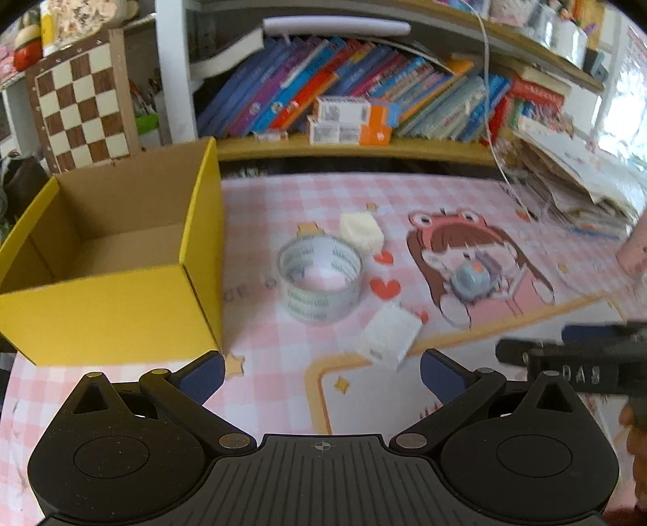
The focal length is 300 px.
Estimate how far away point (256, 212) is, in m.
0.40
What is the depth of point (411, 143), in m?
0.53
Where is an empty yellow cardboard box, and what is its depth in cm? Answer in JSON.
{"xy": [101, 308], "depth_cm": 17.6}
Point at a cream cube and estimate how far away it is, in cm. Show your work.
Location: (361, 232)
Opposite edges: (338, 233), (383, 233)
Apparent size = 383 - 338 = 45 px
Actual size ~ 5.3 cm
Distance from the camera = focal length * actual size / apparent size = 300 * 5.3 / 45 = 35.3 cm
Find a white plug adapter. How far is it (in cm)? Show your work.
Location: (389, 336)
Opposite edges: (371, 362), (406, 310)
Apparent size = sqrt((406 - 371)**2 + (362 - 310)**2) = 63 px
Actual size ~ 5.7 cm
Distance from the camera = focal length * actual size / apparent size = 300 * 5.7 / 63 = 27.1 cm
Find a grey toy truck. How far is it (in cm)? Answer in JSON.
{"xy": [471, 279], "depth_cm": 29.2}
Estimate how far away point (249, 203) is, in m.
0.42
